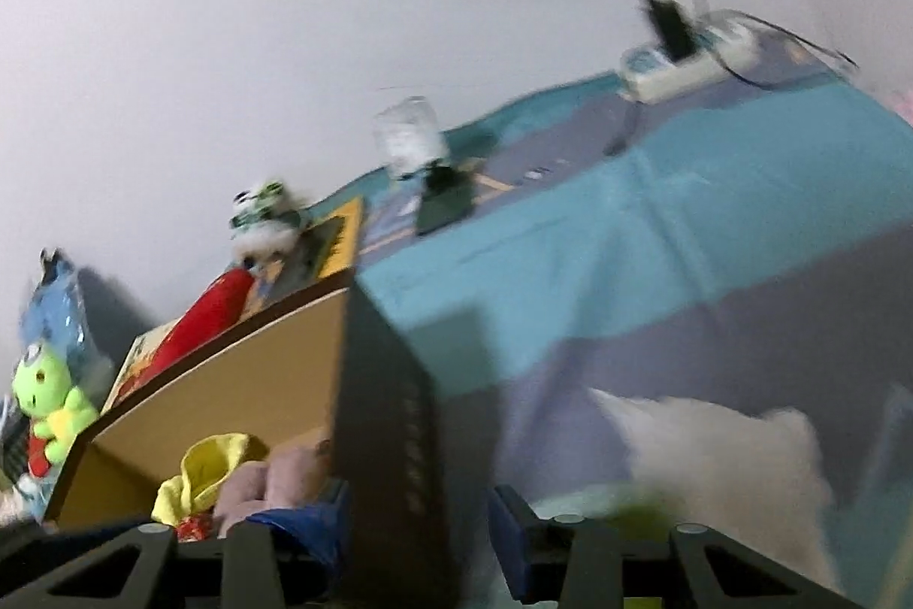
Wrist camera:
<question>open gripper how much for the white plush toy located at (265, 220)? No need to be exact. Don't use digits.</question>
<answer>Ten centimetres</answer>
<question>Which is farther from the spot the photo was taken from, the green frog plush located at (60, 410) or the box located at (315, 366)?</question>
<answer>The green frog plush</answer>
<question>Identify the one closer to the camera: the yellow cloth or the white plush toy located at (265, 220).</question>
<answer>The yellow cloth</answer>
